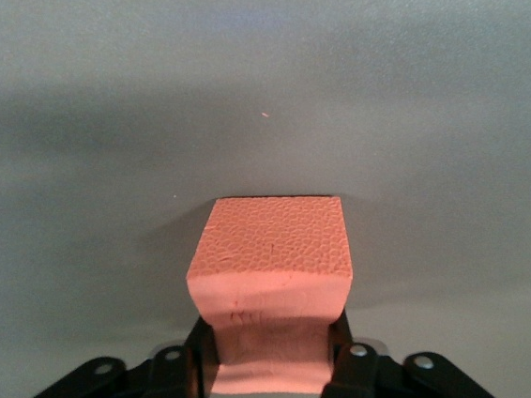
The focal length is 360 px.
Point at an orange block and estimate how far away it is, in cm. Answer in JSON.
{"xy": [270, 277], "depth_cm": 12.2}
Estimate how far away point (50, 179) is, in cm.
17.5
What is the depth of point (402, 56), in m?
0.160
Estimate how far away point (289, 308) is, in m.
0.127
